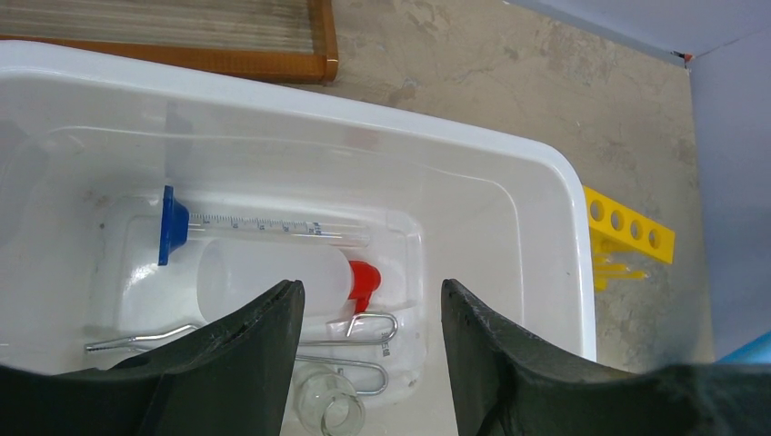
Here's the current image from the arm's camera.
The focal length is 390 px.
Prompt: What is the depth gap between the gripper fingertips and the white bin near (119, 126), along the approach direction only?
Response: 0.077 m

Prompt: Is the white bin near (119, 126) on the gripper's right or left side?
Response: left

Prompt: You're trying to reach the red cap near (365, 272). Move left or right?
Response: left

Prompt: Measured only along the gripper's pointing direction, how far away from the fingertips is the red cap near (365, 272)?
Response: 0.116 m

